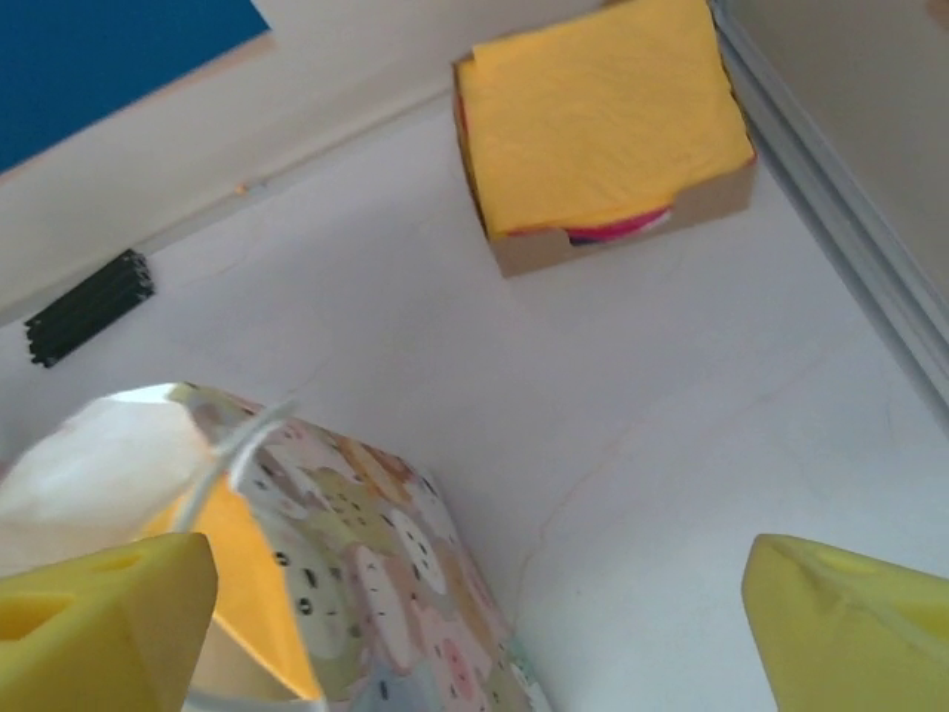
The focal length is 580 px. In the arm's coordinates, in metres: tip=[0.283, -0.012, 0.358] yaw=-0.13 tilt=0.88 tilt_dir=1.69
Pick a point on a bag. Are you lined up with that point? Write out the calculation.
Bag: pixel (353, 594)
Going straight down, the gripper lands at: (614, 581)
Offset right in the image ≈ -0.082 m
Offset up in the image ≈ -0.007 m
Image right, in the arm's axes = (cos(yaw), sin(yaw)) = (cos(-0.13), sin(-0.13)) = (0.992, -0.130)
Image up, in the arm's axes = (-sin(yaw), cos(yaw)) = (0.130, 0.992)
Move = offset right × image right + offset up × image up = -0.082 × (0.992, -0.130) + (-0.007) × (0.130, 0.992) = (-0.082, 0.004) m
New position = tip + move = (0.283, -0.012) + (-0.082, 0.004) = (0.201, -0.008) m
Length of the move = √((-0.082)² + 0.004²) = 0.082 m
Lined up (within 0.02 m)? 0.082 ≥ 0.02, so no
